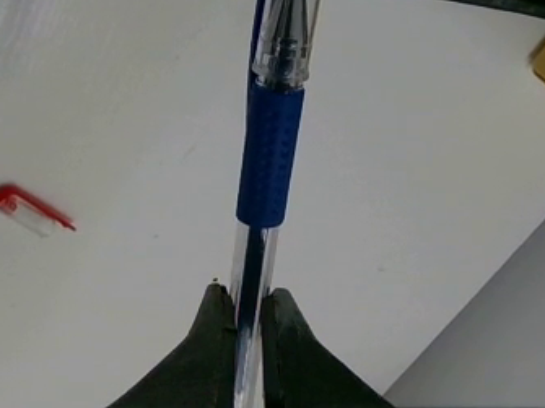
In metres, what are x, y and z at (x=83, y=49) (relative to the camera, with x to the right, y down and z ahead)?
(-0.077, -0.063, 0.259)

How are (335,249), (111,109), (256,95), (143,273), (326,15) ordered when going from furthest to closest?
(335,249) → (143,273) → (326,15) → (111,109) → (256,95)

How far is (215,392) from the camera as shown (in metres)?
0.084

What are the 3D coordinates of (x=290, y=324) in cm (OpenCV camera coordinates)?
(0.3, 2.1, 11.4)

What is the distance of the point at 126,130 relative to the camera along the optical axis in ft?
0.988

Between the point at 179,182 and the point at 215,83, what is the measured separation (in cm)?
6.4

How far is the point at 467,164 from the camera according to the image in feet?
1.632

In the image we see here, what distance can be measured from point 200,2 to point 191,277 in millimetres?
196

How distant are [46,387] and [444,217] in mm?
338

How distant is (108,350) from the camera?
1.390ft

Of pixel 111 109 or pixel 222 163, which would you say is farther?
pixel 222 163

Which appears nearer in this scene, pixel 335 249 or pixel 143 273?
pixel 143 273

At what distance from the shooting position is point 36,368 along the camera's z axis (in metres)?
0.398

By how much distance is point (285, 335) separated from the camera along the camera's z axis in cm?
10.7

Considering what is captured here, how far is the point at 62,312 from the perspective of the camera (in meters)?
0.372

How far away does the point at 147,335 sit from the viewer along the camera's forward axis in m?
0.435

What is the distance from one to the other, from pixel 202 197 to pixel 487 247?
1.248 feet

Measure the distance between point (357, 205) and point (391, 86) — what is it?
104 mm

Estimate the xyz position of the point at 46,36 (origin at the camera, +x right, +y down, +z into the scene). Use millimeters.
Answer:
(-88, -65, 247)

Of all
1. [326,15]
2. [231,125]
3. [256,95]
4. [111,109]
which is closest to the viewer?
[256,95]

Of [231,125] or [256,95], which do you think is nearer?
[256,95]

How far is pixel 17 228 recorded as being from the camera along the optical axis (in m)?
0.309
